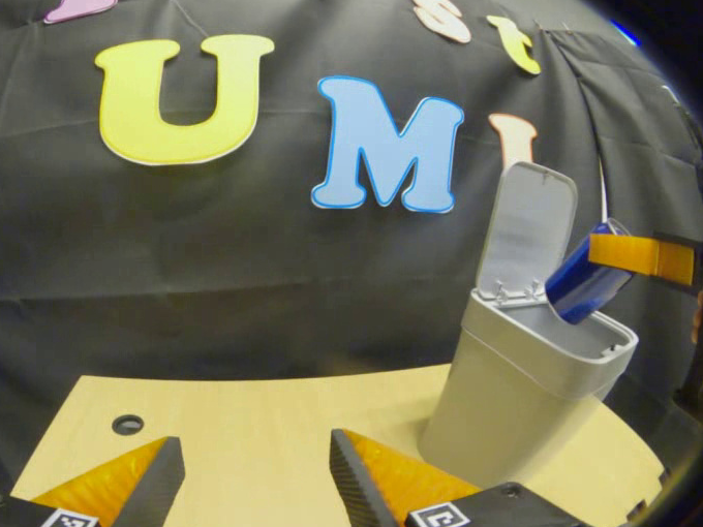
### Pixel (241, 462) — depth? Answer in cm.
37.2cm

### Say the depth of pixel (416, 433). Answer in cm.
49.9cm

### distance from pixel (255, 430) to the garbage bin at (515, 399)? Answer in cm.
38.9cm

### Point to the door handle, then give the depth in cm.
Not in view

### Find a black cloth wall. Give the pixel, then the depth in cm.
(56, 254), 44.3cm

